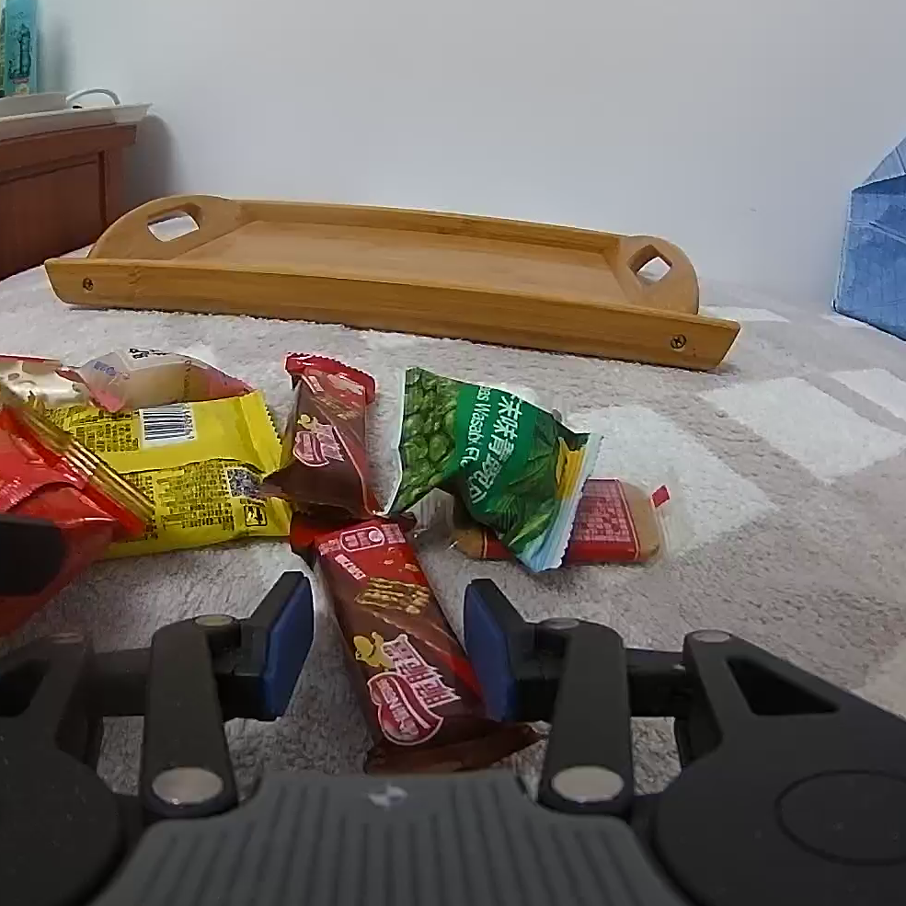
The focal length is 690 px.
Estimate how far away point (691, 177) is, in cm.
64.1
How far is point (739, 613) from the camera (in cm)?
17.5
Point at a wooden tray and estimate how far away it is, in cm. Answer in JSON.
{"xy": [472, 254], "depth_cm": 49.8}
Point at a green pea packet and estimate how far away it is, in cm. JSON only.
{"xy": [518, 470], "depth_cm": 18.4}
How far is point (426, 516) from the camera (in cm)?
20.7
